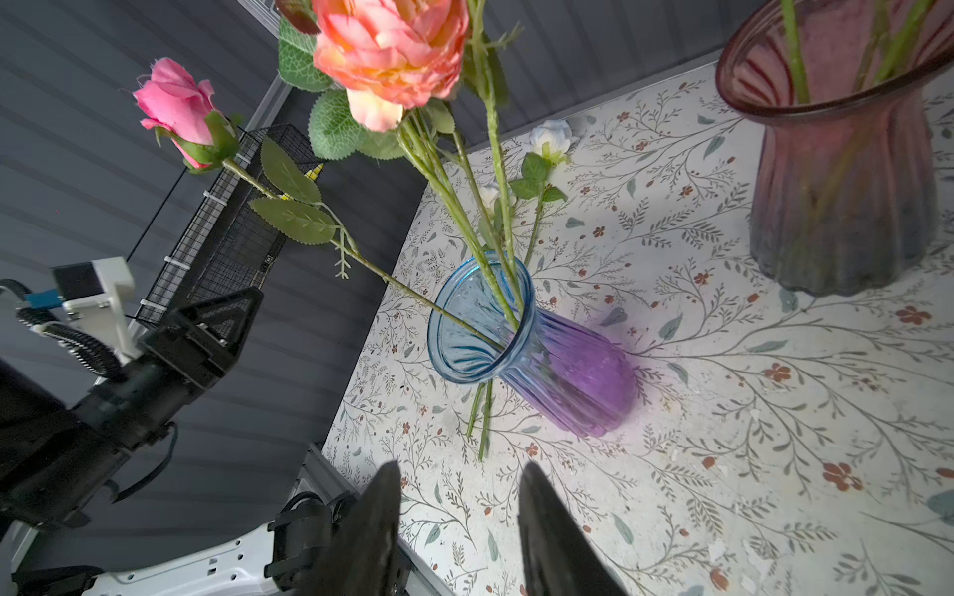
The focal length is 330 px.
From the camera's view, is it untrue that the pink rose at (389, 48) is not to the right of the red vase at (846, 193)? no
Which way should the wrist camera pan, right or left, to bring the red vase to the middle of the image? right
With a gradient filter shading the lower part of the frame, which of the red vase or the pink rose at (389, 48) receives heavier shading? the red vase
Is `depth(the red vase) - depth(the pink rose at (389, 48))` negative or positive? positive
